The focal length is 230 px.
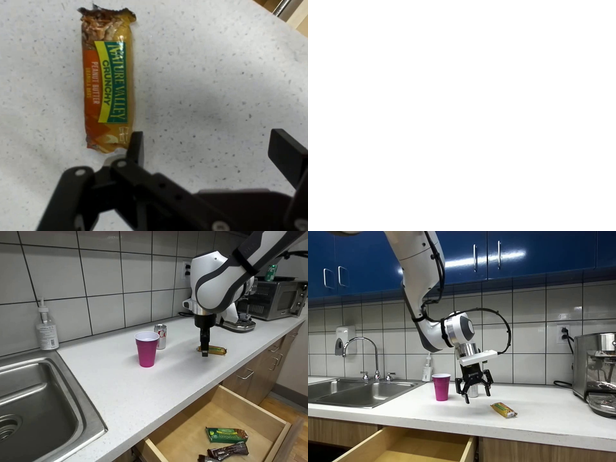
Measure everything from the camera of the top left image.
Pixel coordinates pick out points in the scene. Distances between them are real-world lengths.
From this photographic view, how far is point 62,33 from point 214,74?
5.64 inches

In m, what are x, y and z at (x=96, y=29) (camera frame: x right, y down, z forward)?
(-0.045, -0.068, 0.185)

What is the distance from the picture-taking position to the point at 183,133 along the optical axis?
21.3cm

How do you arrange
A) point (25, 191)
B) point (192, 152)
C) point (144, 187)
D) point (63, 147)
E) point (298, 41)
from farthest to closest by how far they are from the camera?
point (25, 191) > point (63, 147) > point (192, 152) > point (298, 41) > point (144, 187)

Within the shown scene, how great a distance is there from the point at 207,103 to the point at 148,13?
0.092 metres

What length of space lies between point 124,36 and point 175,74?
53 mm

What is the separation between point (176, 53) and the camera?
0.199 m

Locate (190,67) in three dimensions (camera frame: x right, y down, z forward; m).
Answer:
(0.031, -0.041, 0.199)

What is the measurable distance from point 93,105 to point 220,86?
108 millimetres

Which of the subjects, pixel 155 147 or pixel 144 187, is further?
pixel 155 147

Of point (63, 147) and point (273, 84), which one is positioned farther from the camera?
point (63, 147)

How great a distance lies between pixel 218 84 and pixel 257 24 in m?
0.055

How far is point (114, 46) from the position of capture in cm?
18.5

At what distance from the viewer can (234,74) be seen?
0.193 m

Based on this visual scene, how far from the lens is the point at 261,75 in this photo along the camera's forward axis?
188 millimetres

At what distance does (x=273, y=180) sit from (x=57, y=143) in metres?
0.209

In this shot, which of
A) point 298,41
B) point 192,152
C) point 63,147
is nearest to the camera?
point 298,41

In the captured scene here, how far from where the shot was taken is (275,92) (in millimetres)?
188

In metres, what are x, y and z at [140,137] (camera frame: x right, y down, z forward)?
(-0.009, 0.014, 0.149)

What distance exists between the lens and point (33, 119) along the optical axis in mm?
244

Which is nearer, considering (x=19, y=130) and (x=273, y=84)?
(x=273, y=84)

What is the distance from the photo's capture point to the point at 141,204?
9.7cm

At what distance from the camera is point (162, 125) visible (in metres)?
0.215
